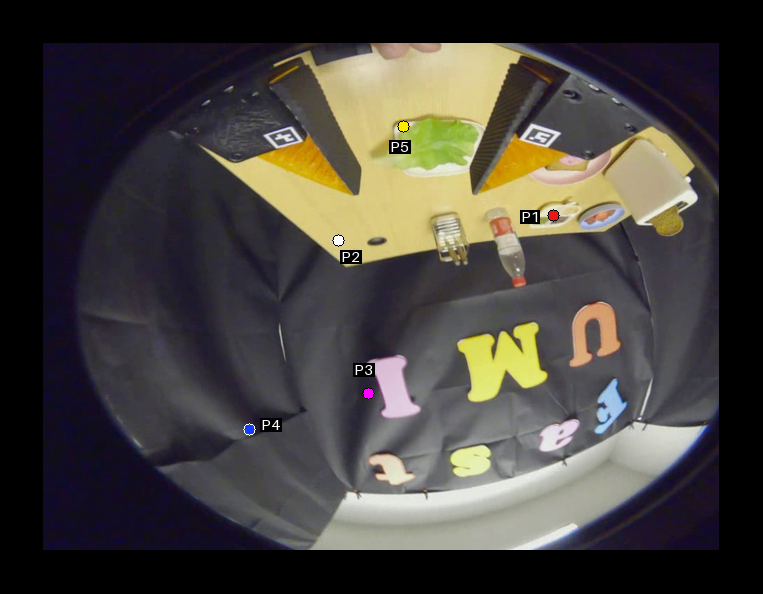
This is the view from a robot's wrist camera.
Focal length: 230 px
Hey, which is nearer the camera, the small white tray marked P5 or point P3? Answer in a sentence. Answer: Of the small white tray marked P5 and point P3, the one in front from the camera's view is the small white tray marked P5.
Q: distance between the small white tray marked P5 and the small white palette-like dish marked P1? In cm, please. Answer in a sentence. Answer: The Euclidean distance from the small white tray marked P5 to the small white palette-like dish marked P1 measures 56 centimeters.
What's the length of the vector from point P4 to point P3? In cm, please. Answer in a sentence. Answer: The real-world distance between point P4 and point P3 is approximately 53 centimeters.
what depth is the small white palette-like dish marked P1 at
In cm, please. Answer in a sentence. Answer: Relative to the camera, the small white palette-like dish marked P1 sits at a depth of 48 centimeters.
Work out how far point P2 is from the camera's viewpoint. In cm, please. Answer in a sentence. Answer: The distance from the camera to point P2 comes out to 57 centimeters.
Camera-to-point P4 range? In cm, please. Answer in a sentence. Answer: Measured from the camera, point P4 is 54 centimeters away.
